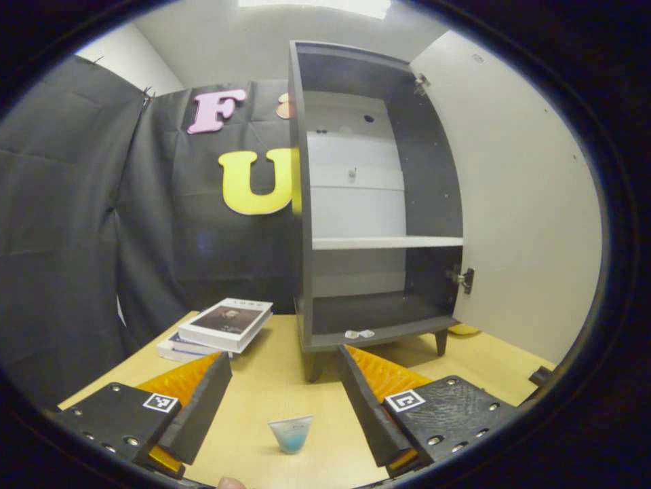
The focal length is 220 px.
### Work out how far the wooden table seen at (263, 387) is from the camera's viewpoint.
about 17.1 cm

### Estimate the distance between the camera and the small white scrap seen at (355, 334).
about 18.6 cm

